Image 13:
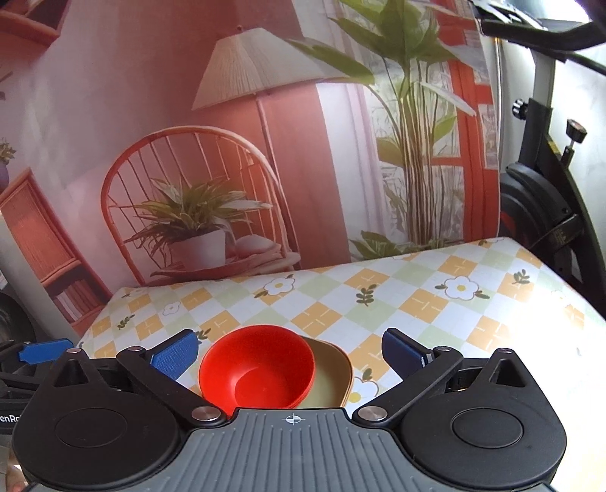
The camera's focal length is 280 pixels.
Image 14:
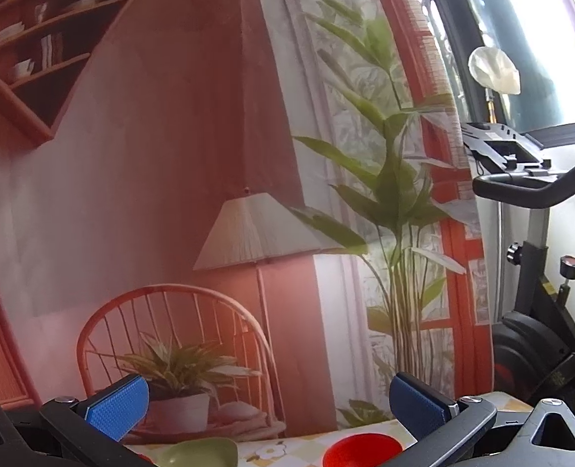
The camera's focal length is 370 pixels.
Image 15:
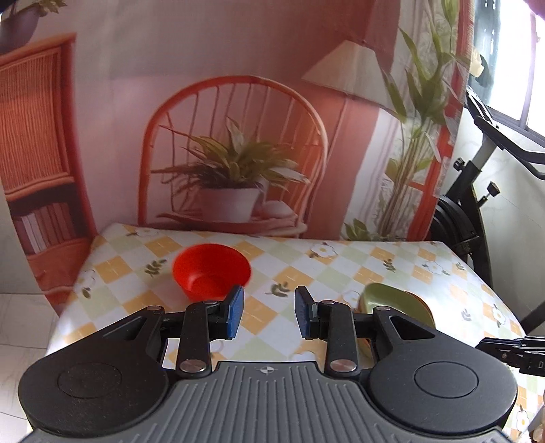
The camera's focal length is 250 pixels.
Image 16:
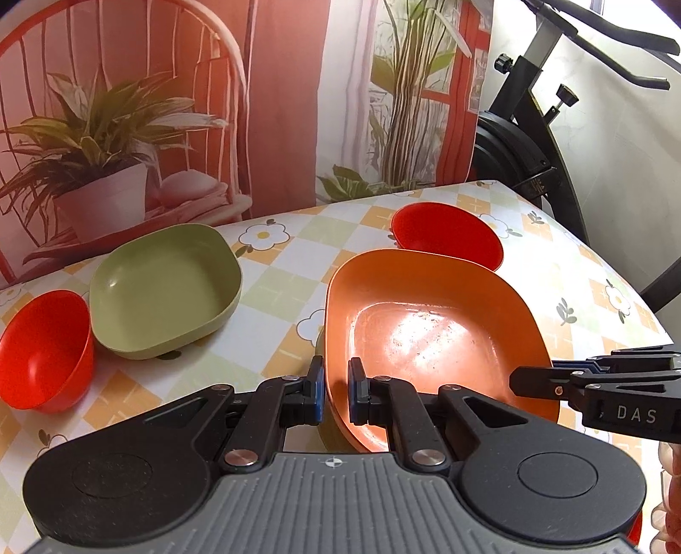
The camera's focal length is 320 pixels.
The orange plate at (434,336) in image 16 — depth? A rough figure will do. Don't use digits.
eight inches
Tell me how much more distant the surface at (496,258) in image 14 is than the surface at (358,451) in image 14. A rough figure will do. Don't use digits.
twenty-four inches
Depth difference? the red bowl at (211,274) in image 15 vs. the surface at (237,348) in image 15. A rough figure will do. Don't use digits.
four inches
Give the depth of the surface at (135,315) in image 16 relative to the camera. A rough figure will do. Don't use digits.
ten inches
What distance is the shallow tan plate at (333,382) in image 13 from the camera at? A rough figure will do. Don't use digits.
twelve inches
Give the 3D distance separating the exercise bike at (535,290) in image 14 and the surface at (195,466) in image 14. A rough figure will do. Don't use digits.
thirty-three inches
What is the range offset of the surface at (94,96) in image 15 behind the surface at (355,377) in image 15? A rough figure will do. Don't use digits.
eleven inches
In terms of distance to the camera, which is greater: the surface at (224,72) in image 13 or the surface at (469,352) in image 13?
the surface at (224,72) in image 13
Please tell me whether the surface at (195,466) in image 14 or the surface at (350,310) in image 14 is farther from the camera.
the surface at (350,310) in image 14
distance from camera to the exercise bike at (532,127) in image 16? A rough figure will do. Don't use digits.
twenty-three inches
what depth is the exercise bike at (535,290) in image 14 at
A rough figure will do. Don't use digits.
twenty-nine inches
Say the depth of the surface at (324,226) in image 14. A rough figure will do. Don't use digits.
twenty-nine inches
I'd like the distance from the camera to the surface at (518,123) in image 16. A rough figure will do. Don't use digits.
twenty-four inches
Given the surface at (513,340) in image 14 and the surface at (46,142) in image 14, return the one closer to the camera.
the surface at (46,142) in image 14
